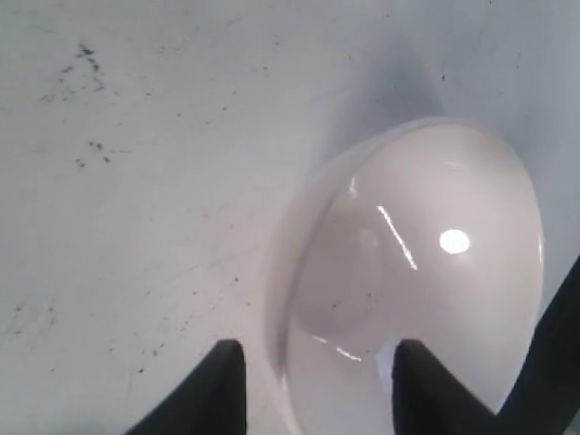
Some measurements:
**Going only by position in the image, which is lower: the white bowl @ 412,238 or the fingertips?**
the fingertips

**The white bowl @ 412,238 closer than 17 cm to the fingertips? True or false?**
true

